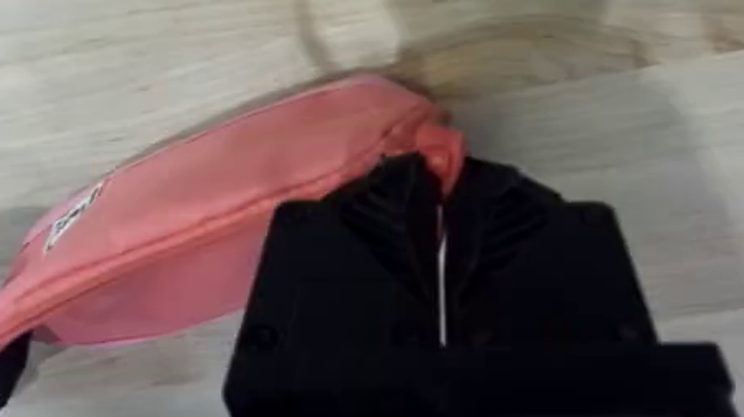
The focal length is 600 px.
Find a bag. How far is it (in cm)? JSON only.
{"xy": [202, 236], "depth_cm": 22.5}
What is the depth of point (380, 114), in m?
0.234
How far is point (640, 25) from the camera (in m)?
0.271
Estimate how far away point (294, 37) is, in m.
0.279
